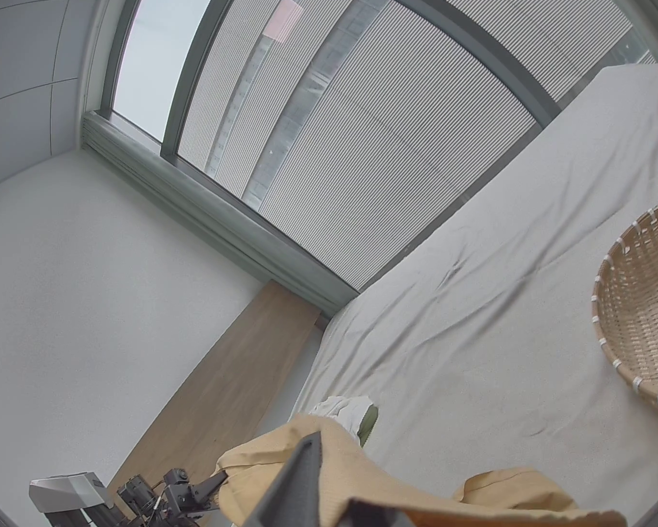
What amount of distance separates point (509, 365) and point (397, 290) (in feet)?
2.211

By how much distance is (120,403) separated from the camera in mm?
724

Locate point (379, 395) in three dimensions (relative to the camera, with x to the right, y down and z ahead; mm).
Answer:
(137, 347, 596)

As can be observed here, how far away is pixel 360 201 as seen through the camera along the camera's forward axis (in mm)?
1330

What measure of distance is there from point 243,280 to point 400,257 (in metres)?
0.978

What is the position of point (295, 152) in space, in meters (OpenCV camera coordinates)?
(-0.176, -0.603, 1.320)

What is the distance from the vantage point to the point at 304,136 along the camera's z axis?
4.139 feet

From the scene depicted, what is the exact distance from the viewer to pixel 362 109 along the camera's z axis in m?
1.112

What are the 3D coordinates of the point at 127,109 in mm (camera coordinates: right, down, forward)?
(-1544, -1275, 1480)

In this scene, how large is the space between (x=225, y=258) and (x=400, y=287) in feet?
3.799

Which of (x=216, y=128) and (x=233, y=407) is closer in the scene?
(x=233, y=407)

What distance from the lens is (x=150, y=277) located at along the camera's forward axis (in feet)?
3.931

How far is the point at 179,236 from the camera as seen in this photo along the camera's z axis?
1497mm

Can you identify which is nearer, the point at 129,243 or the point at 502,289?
the point at 502,289

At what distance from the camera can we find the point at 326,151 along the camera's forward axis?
4.145 feet

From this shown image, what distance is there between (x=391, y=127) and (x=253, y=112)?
29.17 inches

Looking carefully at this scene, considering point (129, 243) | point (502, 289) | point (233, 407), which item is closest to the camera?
point (502, 289)

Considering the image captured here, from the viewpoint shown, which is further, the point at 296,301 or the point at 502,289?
the point at 296,301

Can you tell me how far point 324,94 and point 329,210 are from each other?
60.3 cm

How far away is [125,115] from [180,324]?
70.12 inches

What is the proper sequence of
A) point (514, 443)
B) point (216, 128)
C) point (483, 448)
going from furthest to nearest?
point (216, 128) → point (483, 448) → point (514, 443)

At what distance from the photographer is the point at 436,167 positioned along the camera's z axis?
44.17 inches

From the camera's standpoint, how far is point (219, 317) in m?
1.280
